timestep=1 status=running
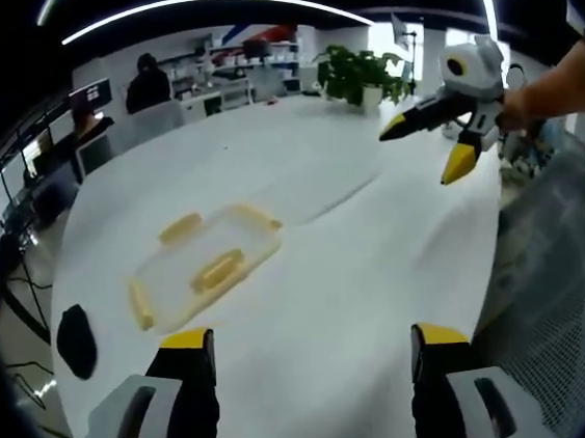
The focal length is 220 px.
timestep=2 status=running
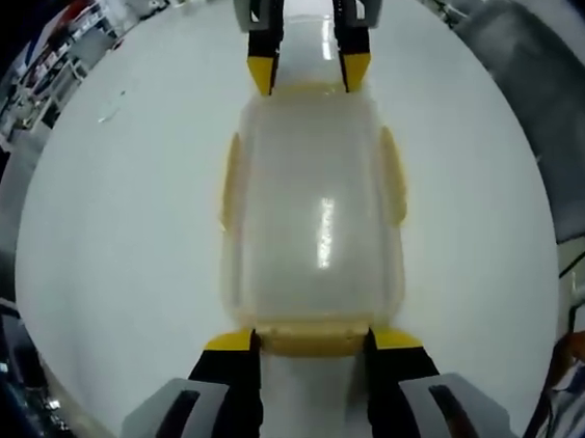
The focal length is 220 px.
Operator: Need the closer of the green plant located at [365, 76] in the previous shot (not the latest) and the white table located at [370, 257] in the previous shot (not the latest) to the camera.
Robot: the white table
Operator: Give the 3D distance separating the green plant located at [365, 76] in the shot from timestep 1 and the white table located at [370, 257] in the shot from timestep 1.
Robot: 72.7 cm
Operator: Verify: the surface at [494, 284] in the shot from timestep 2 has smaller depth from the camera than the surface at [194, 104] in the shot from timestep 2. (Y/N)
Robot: Y
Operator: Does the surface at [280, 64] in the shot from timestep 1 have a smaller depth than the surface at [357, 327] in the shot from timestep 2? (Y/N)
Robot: N
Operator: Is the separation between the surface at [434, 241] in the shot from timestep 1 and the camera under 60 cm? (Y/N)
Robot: Y
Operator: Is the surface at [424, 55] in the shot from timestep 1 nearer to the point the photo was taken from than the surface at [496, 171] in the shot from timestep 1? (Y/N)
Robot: N
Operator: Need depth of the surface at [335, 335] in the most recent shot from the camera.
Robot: 10.3 cm
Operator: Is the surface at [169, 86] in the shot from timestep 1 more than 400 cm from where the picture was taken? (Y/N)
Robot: N
